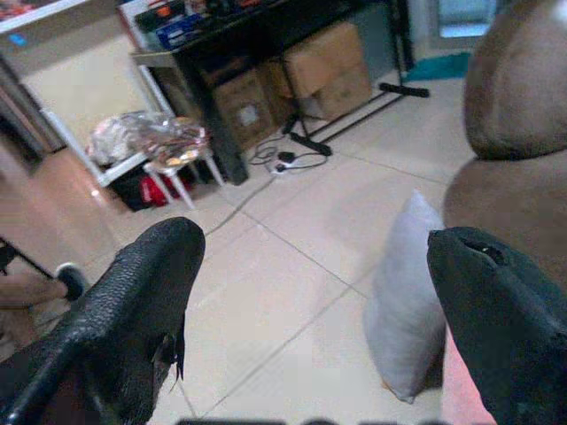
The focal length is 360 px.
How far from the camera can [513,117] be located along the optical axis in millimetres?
680

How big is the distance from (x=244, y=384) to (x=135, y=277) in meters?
0.991

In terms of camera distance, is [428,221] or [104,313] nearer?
[104,313]

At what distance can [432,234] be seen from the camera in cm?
10.2

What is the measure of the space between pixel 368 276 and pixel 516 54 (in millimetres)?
679

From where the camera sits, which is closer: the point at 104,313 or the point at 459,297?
the point at 104,313

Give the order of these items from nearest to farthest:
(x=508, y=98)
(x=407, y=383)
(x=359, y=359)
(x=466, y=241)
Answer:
(x=466, y=241), (x=508, y=98), (x=407, y=383), (x=359, y=359)

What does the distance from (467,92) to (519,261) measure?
0.751 meters

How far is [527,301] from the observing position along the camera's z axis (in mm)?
65

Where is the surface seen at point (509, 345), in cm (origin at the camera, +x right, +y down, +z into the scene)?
(4.3, 2.5, 6.9)

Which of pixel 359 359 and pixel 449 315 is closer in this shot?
pixel 449 315

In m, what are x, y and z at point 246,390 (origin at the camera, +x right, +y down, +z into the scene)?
(-0.105, 0.462, 0.936)

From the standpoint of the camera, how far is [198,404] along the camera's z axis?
0.950 metres

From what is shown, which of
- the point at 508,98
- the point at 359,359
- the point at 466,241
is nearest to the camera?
the point at 466,241

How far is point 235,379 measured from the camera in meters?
0.971

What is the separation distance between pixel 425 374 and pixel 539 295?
825 mm

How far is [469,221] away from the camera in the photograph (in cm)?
64.5

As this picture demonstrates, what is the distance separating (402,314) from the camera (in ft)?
2.246

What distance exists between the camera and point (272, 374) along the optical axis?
3.112 ft

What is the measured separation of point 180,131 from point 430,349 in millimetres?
1333

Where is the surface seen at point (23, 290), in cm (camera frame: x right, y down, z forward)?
(-81.0, 23.7, 110.1)

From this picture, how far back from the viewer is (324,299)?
108.1 centimetres

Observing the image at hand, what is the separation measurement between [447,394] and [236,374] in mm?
584
